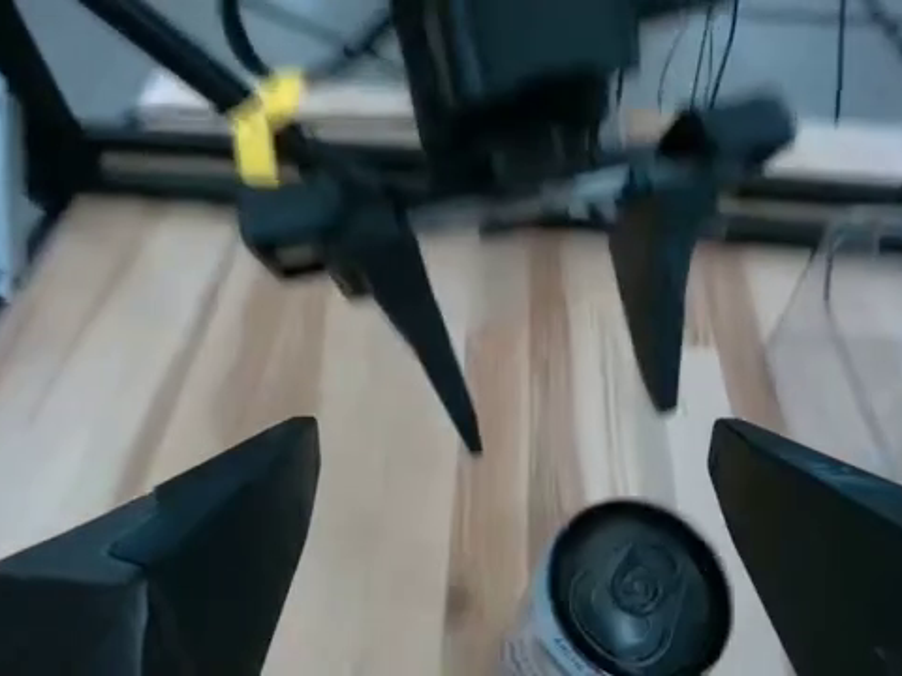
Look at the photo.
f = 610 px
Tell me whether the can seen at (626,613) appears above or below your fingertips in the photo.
In the photo, the can seen at (626,613) is below the fingertips.
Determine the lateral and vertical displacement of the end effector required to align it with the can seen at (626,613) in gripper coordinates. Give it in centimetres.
Shift 3.4 centimetres to the right and 7.1 centimetres down.
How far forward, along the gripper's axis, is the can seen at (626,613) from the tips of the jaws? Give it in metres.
0.032 metres in the pointing direction.
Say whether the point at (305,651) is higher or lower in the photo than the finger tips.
The point at (305,651) is lower in the photo.
